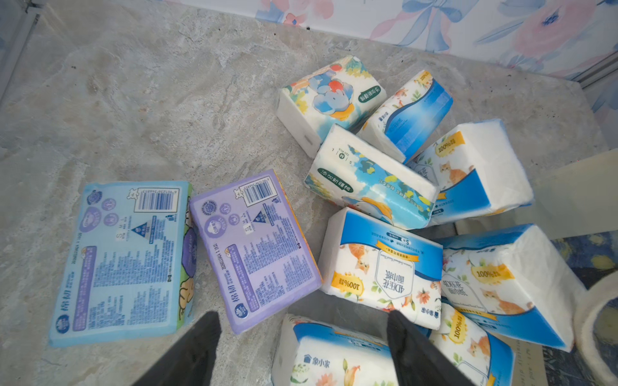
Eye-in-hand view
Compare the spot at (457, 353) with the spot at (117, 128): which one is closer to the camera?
the spot at (457, 353)
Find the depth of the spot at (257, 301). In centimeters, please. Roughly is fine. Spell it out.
twenty-one centimetres
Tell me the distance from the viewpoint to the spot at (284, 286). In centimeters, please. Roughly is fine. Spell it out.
twenty-two centimetres
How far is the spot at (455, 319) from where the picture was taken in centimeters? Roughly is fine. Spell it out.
twenty-three centimetres
